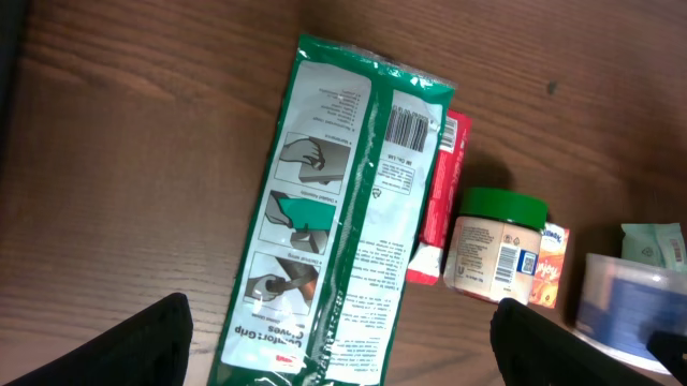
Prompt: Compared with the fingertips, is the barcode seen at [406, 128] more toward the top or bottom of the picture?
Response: The barcode seen at [406, 128] is nearer the top of the picture than the fingertips.

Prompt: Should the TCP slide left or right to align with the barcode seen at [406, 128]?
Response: That's right.

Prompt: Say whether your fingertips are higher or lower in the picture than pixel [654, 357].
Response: The fingertips are higher in the picture.

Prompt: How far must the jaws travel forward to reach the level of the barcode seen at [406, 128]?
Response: 0.213 m along the approach axis.

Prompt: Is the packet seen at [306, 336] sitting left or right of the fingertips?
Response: Confirmed: left.

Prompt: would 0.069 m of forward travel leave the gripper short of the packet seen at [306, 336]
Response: yes

